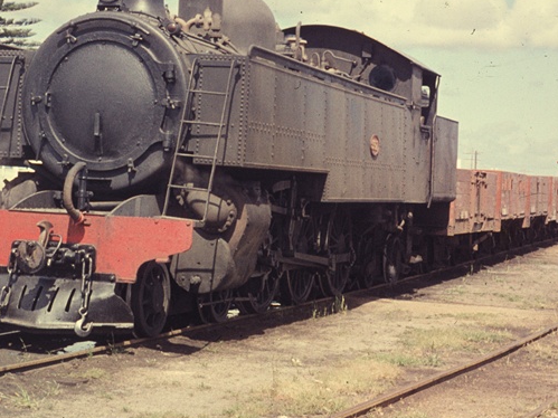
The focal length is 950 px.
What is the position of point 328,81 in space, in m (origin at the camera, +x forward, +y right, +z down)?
(11.32, 0.59, -1.53)

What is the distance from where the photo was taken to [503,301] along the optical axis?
1416 centimetres

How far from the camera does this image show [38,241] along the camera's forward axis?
27.7ft

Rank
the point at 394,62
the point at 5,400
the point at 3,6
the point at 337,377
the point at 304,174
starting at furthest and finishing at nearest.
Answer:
the point at 3,6 > the point at 394,62 > the point at 304,174 > the point at 337,377 > the point at 5,400

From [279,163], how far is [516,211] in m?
14.5

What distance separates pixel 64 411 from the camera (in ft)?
21.2

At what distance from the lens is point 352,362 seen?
853cm

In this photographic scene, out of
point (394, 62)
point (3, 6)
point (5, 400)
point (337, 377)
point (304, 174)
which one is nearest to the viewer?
point (5, 400)

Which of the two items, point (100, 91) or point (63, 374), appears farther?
point (100, 91)

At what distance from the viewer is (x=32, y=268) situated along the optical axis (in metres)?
8.36

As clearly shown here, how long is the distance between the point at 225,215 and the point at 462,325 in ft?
12.0

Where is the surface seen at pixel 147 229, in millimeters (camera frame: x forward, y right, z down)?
(8229, -1140, 178)

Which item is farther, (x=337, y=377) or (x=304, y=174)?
(x=304, y=174)

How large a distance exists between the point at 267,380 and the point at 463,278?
10.1 m

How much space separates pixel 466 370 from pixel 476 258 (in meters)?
13.5

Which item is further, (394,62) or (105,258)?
(394,62)

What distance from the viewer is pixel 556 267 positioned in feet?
67.9

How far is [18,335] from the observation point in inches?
361

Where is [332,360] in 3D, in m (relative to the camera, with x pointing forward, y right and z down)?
(8.80, 0.49, 1.39)

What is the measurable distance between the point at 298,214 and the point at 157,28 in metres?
3.07

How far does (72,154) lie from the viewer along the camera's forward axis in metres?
9.31

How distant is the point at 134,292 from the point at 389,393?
2858mm

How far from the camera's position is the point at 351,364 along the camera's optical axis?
8410 mm
